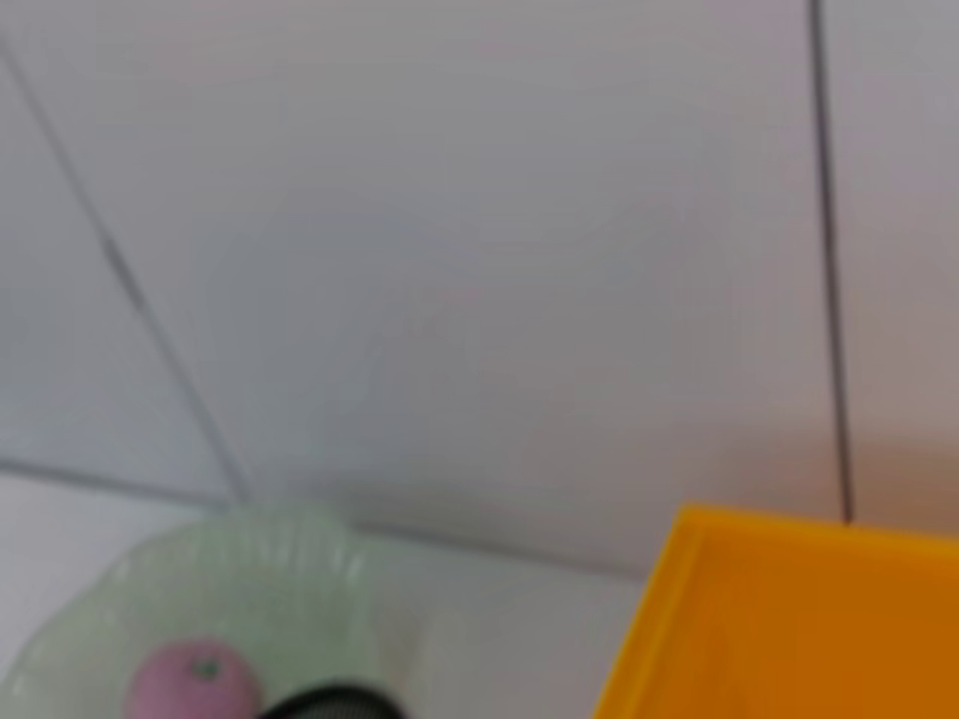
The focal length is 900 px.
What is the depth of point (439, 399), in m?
0.493
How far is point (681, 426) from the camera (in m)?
0.436
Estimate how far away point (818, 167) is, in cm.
32.7
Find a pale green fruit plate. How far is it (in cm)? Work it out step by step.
Location: (261, 580)
Edge pixels: (45, 626), (367, 597)
Size in the image = sqrt((367 - 45)**2 + (626 - 597)**2) = 323 px
Actual size ~ 18.3 cm
Depth = focal length * actual size / size in the image = 900 * 18.3 / 323 = 51.0 cm
